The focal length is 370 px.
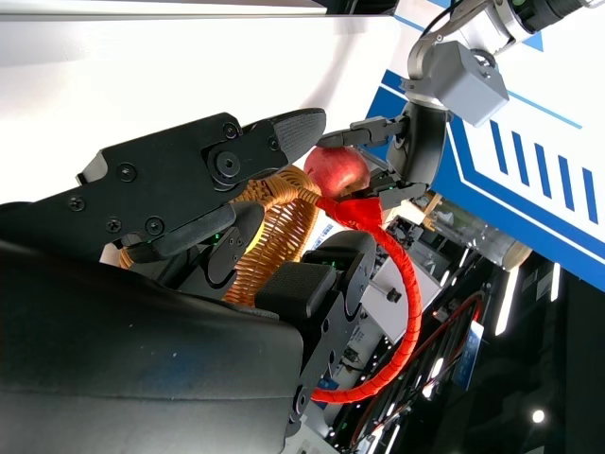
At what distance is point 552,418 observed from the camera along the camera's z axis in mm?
2971

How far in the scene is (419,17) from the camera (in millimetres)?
750

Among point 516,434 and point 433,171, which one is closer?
point 433,171

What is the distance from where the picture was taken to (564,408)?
9.679 feet

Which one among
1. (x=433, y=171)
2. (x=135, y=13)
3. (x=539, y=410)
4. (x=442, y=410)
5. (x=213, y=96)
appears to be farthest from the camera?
(x=442, y=410)

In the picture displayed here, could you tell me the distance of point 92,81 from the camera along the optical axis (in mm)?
201

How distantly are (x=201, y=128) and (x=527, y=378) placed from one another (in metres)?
4.256

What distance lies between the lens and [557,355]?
3375mm

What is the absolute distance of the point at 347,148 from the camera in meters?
0.409

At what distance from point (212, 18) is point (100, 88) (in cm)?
9.1

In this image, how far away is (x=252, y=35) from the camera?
295 millimetres

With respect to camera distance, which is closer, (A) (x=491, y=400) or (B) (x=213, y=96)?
(B) (x=213, y=96)

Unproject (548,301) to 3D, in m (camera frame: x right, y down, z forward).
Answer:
(2.621, 0.769, 3.971)

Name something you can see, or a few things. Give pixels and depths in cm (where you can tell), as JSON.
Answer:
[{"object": "basket", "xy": [279, 237]}, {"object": "apple", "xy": [337, 170], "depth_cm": 40.0}]

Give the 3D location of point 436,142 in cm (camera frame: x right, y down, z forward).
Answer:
(13.0, -8.7, 36.9)

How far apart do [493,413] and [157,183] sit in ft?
14.032

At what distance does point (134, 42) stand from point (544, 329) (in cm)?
447.5

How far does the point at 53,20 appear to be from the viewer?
0.168 meters
